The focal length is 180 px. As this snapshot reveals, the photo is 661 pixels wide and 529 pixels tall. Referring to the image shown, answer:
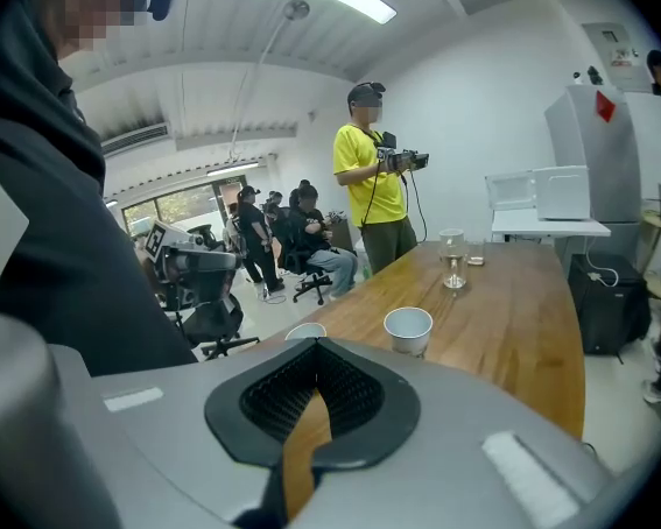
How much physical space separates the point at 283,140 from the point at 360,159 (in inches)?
132.94

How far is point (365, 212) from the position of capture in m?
1.07

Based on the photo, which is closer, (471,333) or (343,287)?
(471,333)

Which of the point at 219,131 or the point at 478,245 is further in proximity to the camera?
the point at 219,131

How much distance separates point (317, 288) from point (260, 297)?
980 mm

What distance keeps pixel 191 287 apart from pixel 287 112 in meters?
3.52

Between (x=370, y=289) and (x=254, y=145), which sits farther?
(x=254, y=145)

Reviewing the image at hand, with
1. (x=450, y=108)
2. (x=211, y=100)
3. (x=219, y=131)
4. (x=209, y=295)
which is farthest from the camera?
(x=219, y=131)

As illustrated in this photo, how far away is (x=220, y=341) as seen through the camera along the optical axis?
4.271ft

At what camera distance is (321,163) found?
10.101ft

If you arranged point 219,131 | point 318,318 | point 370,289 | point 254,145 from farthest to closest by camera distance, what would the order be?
point 254,145 → point 219,131 → point 370,289 → point 318,318

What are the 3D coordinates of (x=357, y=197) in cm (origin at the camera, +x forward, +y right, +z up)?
(105.5, 17.2, 41.8)

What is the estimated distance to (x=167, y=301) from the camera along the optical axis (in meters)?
0.23

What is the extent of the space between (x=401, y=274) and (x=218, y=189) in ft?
17.05

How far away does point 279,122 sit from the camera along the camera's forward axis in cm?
272.3

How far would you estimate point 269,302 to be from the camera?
233.2cm

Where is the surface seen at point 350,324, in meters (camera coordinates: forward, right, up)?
(0.428, 0.050, -0.149)

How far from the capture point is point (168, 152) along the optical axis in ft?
5.62

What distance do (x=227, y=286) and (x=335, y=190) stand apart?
3.17m

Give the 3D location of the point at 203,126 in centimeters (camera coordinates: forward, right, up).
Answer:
(193.2, -202.9, 221.6)

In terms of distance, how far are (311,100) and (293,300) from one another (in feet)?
10.44

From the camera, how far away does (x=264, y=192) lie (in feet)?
15.20

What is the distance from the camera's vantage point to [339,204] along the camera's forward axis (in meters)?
3.18
